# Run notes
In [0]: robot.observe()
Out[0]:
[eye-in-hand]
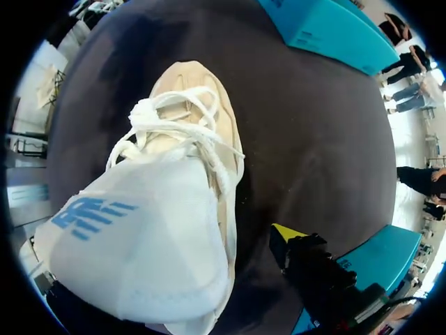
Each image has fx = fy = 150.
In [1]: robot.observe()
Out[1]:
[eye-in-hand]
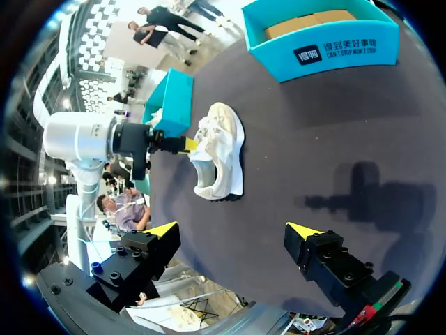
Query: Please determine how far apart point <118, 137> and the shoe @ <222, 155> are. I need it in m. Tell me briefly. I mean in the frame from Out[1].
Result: Close to 0.236 meters.
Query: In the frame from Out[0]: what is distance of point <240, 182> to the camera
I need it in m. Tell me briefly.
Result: Close to 0.178 meters.
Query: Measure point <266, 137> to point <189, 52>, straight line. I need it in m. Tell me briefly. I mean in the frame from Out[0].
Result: roughly 0.188 meters
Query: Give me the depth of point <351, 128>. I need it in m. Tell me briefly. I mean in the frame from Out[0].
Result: Roughly 0.192 meters from the viewpoint.
